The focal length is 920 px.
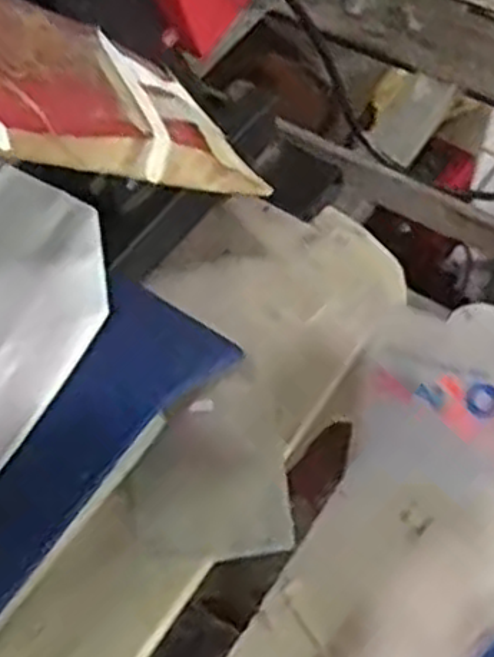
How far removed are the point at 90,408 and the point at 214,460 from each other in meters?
0.154

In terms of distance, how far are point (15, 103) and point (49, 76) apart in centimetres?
3.0

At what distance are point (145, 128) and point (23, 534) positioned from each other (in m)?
0.242

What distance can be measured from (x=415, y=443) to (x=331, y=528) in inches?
3.17

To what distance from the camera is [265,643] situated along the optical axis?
587 millimetres

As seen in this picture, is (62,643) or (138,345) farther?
(62,643)

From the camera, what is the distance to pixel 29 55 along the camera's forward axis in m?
0.310

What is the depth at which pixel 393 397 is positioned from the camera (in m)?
0.638

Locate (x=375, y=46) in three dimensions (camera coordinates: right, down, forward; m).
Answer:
(0.125, -0.273, 0.875)

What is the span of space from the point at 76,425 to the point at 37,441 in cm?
2.2

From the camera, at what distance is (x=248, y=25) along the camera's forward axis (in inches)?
35.50

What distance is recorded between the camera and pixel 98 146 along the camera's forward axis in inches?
12.97

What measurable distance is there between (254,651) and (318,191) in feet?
1.190

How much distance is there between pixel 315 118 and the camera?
3.740 ft

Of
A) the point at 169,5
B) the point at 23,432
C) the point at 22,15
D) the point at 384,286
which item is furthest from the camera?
the point at 384,286

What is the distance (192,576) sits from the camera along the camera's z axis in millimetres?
611

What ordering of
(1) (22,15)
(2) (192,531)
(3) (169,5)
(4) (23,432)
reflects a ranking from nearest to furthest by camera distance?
(1) (22,15) < (4) (23,432) < (3) (169,5) < (2) (192,531)

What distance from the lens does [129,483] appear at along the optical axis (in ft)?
2.041

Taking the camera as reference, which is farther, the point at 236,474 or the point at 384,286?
the point at 384,286

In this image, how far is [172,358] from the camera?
1.714ft

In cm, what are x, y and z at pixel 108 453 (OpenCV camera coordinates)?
(-7.5, 6.7, 50.8)

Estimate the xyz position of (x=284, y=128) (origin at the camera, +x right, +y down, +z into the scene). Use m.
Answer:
(0.030, -0.164, 0.744)

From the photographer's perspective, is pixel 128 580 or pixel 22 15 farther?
pixel 128 580
